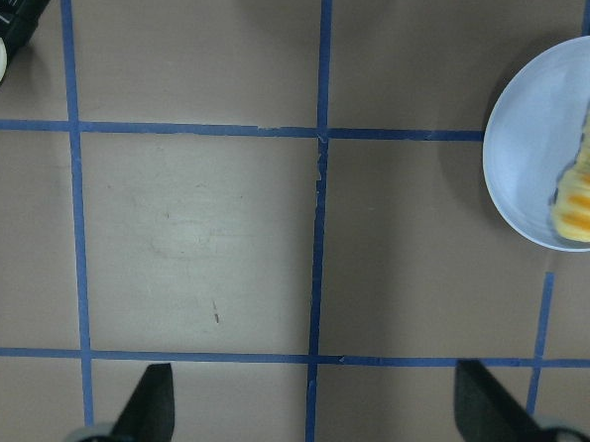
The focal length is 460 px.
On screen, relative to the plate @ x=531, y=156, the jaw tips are lower.
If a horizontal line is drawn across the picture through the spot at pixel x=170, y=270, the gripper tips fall below it.
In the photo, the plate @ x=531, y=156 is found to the right of the gripper.
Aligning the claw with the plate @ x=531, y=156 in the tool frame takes 23.4 cm to the right and 7.3 cm up.
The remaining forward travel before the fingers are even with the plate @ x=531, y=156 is 29.9 cm.
